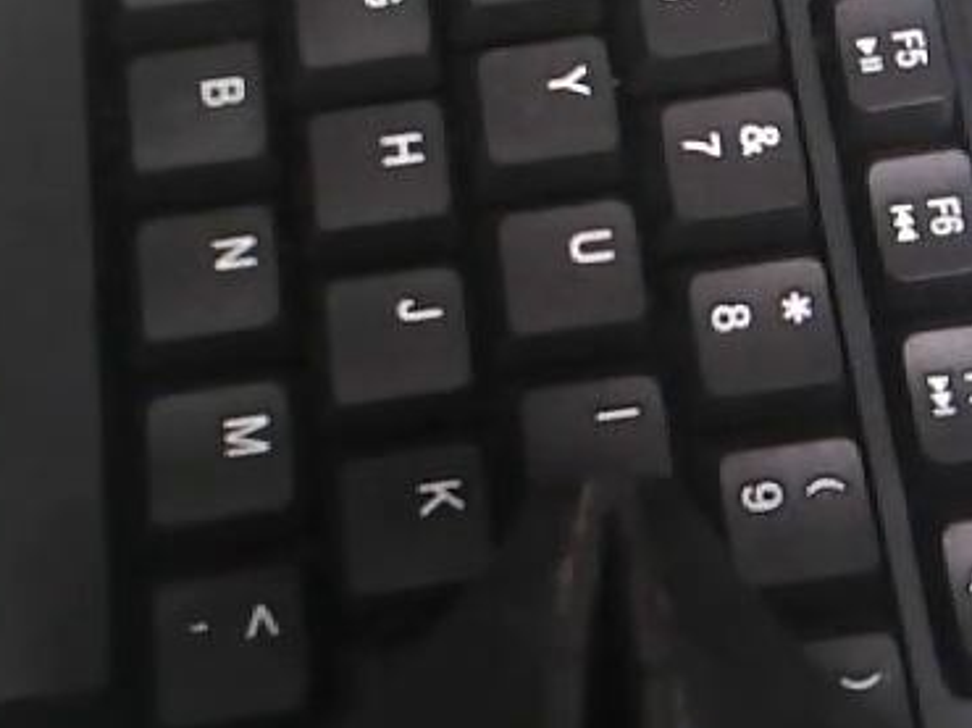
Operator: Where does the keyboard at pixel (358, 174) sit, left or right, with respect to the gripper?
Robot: left
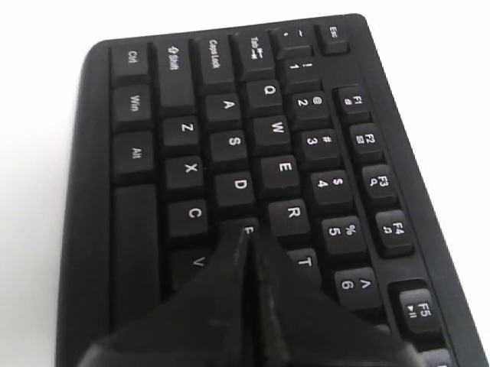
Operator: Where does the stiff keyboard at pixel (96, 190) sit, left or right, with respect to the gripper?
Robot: left
